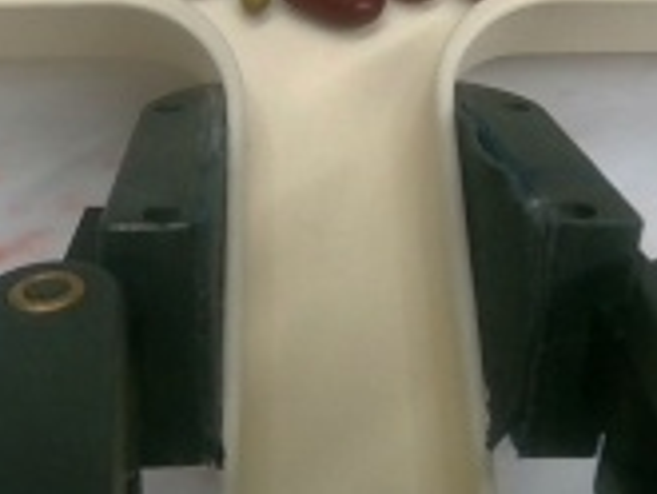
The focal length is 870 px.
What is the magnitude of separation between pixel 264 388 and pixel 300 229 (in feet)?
0.061

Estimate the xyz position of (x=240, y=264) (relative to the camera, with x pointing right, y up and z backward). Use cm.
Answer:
(-1.0, -0.2, -9.6)

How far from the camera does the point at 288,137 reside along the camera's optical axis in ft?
0.341

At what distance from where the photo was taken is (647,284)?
69mm

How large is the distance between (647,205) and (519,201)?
0.189ft

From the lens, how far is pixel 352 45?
0.354 feet

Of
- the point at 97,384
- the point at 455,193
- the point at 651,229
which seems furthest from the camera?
the point at 651,229

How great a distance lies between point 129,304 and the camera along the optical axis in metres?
0.068

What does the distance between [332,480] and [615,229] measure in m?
0.045

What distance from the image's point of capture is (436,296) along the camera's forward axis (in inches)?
3.91

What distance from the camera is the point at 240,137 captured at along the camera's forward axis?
0.093m

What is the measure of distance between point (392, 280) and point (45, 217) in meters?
0.052

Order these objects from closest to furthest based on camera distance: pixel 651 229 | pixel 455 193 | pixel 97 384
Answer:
pixel 97 384 → pixel 455 193 → pixel 651 229

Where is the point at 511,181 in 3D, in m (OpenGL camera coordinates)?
(0.016, 0.006, -0.077)

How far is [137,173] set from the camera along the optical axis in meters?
0.077

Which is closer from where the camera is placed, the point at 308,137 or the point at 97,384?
the point at 97,384

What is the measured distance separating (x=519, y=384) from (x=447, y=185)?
24mm

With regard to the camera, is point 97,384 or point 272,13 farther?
point 272,13

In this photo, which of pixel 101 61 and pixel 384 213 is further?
pixel 101 61

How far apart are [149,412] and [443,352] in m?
0.040

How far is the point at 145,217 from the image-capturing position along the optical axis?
0.226 feet

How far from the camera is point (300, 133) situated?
10.4 cm

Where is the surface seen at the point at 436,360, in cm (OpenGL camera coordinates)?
(1.2, -1.3, -10.1)
